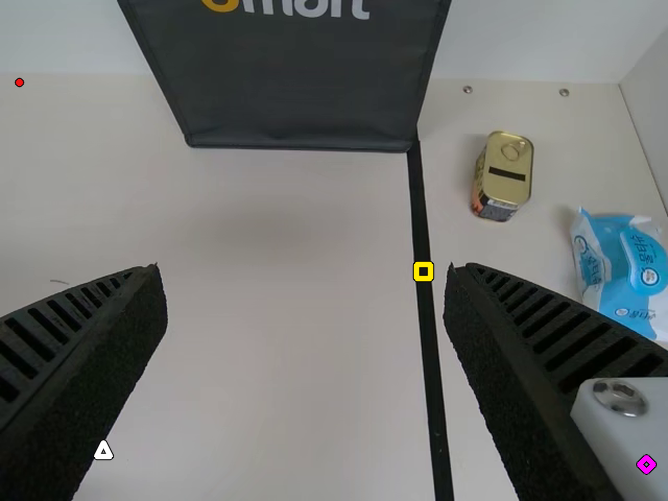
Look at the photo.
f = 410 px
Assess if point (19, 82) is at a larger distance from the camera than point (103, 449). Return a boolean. True
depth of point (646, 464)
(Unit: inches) Point (646, 464) sits about 2.1 inches away.
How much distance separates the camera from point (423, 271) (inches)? Looks like 18.5 inches.
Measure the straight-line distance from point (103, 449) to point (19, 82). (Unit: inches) Best guess: 20.5 inches.
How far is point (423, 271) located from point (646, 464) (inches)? The distance is about 16.5 inches.
